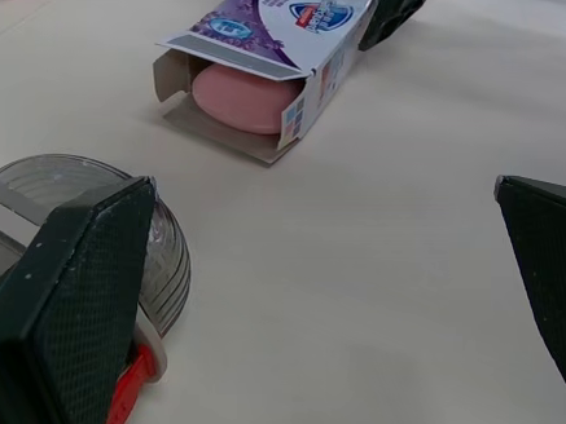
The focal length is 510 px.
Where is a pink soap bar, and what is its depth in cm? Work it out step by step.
Pixel: (248, 101)
Edges: (238, 128), (250, 74)
Size in the image = sqrt((250 - 238)**2 + (128 - 74)**2) = 55 px
Physical size ~ 2.2 cm
Depth = focal length * physical size / size in the image = 510 * 2.2 / 55 = 20.4 cm
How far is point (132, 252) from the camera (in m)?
0.087
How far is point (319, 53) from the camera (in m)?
0.207
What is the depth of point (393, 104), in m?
0.244
